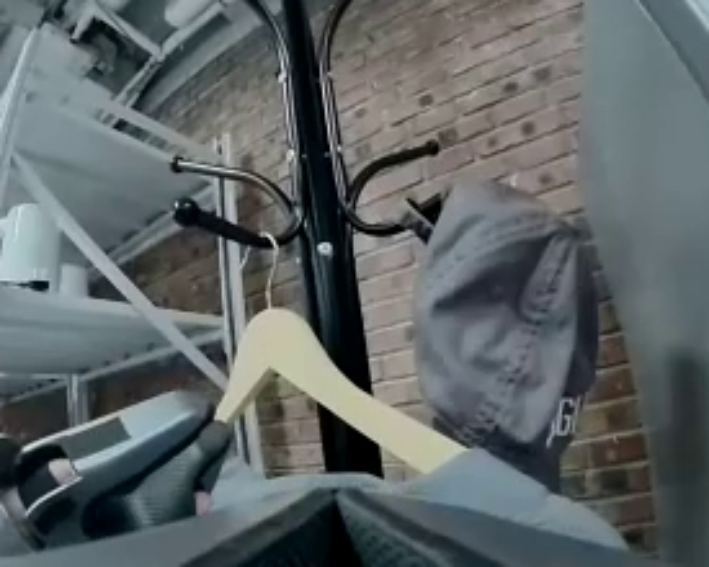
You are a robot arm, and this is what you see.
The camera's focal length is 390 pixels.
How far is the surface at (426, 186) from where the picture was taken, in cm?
approx. 87.7 cm
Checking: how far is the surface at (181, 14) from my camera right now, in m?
approx. 1.137 m
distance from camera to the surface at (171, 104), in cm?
approx. 152.5 cm
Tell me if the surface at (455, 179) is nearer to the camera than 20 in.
no
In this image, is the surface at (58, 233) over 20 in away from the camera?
yes
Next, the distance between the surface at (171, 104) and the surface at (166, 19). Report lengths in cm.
approx. 36.6 cm
